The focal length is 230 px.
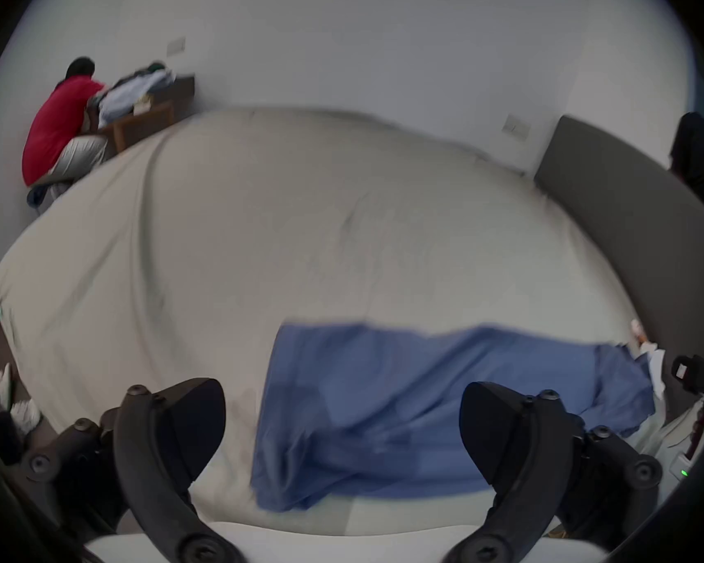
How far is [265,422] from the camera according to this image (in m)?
0.169

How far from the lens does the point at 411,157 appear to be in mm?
751

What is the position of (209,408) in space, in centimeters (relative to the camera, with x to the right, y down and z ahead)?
(-5.6, 5.1, 7.2)

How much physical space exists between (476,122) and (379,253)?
4.101 ft

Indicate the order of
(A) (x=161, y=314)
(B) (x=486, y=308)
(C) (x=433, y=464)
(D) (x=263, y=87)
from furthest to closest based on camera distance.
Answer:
(D) (x=263, y=87) → (B) (x=486, y=308) → (A) (x=161, y=314) → (C) (x=433, y=464)

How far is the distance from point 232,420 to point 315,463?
80 mm

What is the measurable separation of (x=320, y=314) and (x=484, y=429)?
209 mm

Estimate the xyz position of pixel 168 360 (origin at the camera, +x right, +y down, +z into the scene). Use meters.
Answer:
(-0.180, 0.081, 0.177)

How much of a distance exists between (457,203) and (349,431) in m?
0.573

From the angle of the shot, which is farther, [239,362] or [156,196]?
[156,196]

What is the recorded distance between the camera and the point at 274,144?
0.606 metres

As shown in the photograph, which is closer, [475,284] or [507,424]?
[507,424]

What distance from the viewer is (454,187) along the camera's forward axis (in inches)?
25.02

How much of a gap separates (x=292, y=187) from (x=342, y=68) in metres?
1.034

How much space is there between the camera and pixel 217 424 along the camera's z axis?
0.243ft

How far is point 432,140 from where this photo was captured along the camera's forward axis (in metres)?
1.121

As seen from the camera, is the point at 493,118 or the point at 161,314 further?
the point at 493,118

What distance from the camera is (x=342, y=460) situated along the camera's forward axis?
0.517ft

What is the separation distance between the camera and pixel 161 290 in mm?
224

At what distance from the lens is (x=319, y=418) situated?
0.181 meters

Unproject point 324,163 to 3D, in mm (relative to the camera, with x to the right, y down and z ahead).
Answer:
(-69, -304, 549)

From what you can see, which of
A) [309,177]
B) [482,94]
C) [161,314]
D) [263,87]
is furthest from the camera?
[263,87]

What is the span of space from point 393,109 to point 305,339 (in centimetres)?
129.5
